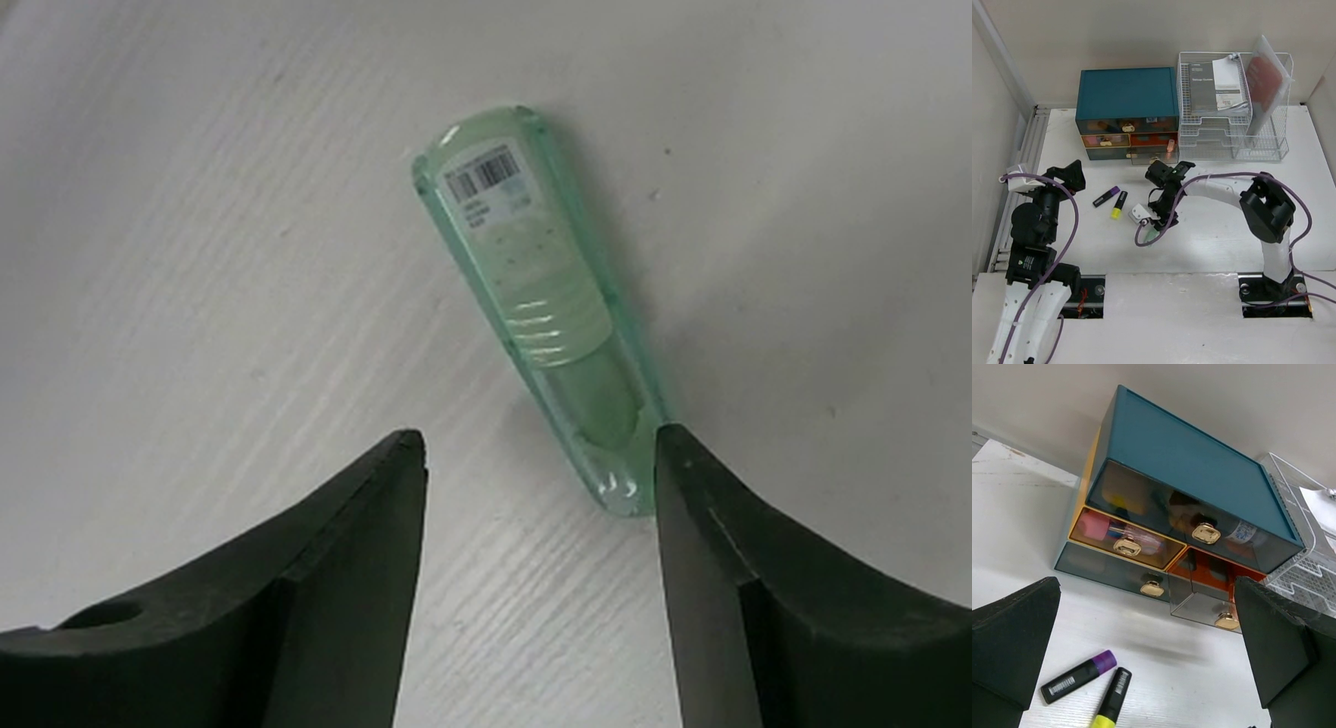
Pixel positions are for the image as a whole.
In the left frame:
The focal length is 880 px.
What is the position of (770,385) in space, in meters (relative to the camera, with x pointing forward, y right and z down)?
(0.173, 0.058, 0.004)

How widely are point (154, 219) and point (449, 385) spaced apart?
0.068 m

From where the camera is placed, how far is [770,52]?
15.8cm

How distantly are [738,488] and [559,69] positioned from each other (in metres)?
0.092

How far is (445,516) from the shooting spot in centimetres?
18.8

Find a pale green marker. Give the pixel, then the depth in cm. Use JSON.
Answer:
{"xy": [536, 276], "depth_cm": 16.1}

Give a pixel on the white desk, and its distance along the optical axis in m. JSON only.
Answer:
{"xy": [919, 133], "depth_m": 0.158}

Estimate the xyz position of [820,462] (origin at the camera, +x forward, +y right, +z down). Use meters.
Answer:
(0.175, 0.069, 0.020)

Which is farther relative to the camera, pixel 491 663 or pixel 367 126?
pixel 491 663

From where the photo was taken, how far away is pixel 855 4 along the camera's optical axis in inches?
6.06

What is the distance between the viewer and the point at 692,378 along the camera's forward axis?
0.174 m

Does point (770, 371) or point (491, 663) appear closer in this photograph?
point (770, 371)

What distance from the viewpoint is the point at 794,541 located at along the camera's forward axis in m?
0.092

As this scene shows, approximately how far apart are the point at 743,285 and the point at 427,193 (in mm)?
64

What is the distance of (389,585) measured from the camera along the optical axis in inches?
4.86

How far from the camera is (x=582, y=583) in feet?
0.617

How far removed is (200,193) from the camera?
0.179 meters

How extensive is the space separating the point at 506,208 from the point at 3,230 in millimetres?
105

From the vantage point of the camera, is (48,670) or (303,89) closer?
(48,670)
